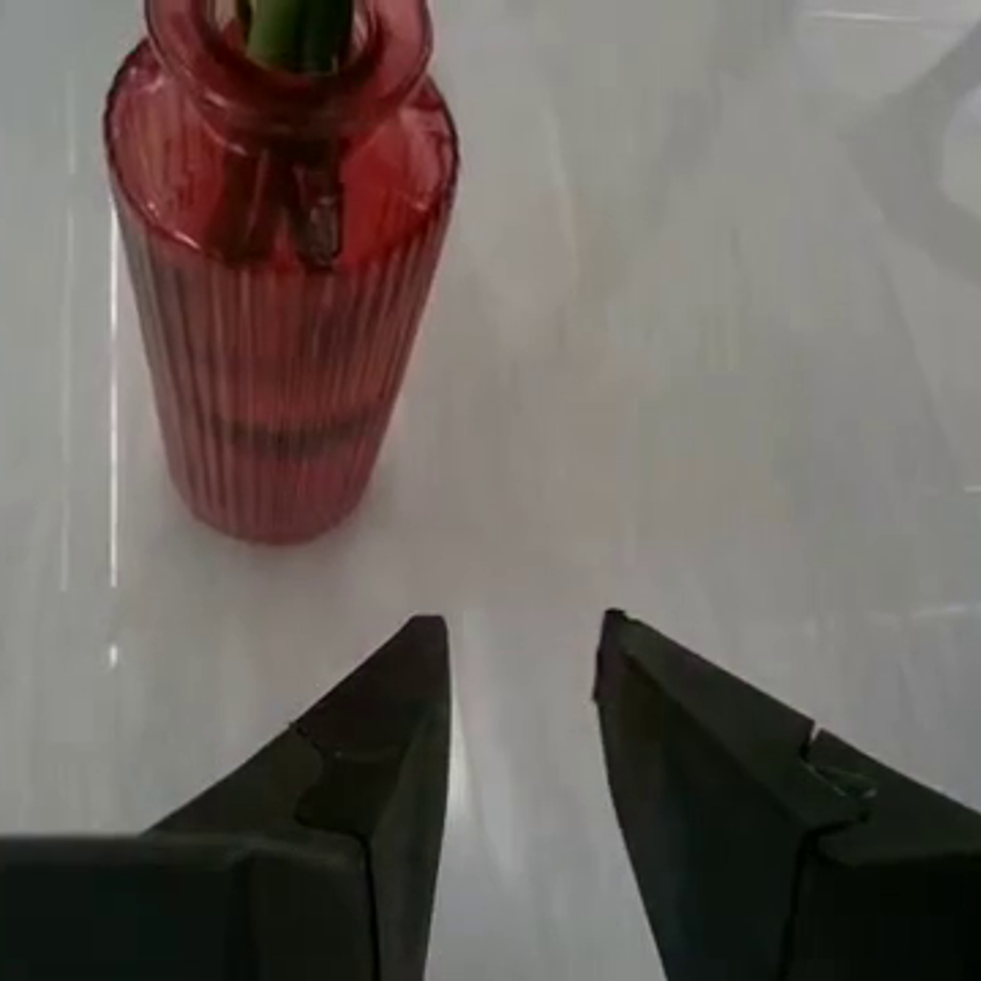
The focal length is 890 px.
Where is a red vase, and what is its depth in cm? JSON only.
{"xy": [282, 173], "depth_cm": 11.6}
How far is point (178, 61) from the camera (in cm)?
11.1
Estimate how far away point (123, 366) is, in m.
0.230
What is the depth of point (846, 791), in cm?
6.4
